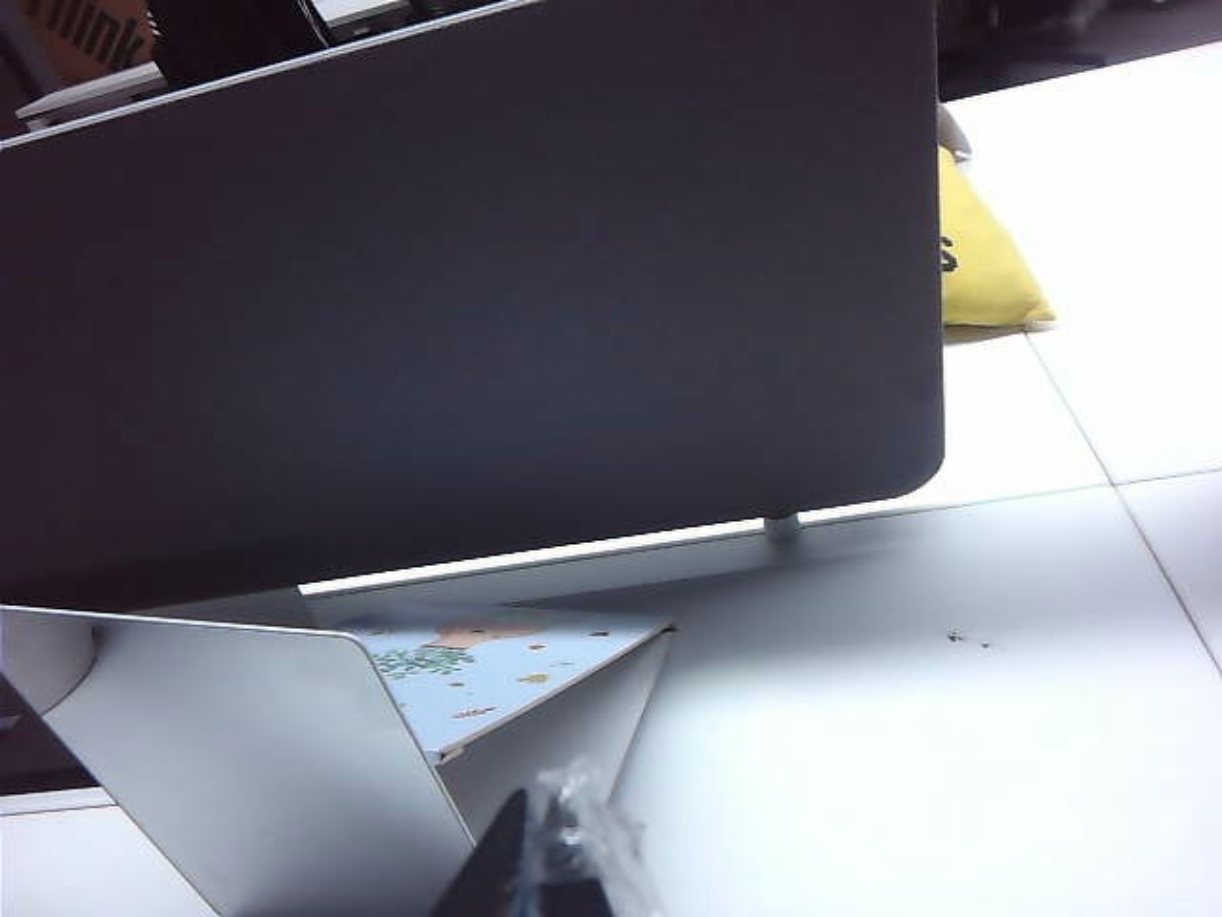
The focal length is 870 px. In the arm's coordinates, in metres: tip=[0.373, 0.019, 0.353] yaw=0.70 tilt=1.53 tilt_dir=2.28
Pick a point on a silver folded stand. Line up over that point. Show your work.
Silver folded stand: at (249, 767)
Going straight down, the gripper lands: below the image
Gap right in the image ≈ -0.189 m
Gap up in the image ≈ 0.156 m
Image right, in the arm's axes = (cos(yaw), sin(yaw)) = (cos(0.70), sin(0.70)) = (0.765, 0.644)
Image up, in the arm's axes = (-sin(yaw), cos(yaw)) = (-0.644, 0.765)
Move = gap right × image right + gap up × image up = -0.189 × (0.765, 0.644) + 0.156 × (-0.644, 0.765) = (-0.245, -0.002) m
New position = tip + move = (0.373, 0.019) + (-0.245, -0.002) = (0.128, 0.017) m
Length of the move = √((-0.245)² + (-0.002)²) = 0.245 m
Already lined up (within 0.02 m)? 0.245 ≥ 0.02, so no
